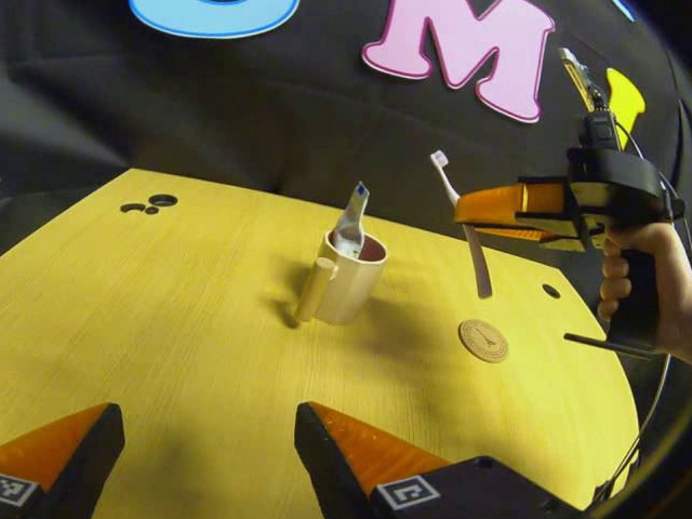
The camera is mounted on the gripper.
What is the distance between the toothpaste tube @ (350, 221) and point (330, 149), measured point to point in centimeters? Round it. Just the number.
27
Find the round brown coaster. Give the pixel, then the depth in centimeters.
(483, 340), 47cm
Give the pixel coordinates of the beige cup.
(350, 280)
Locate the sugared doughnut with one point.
not visible
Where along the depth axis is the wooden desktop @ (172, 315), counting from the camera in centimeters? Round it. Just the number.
32
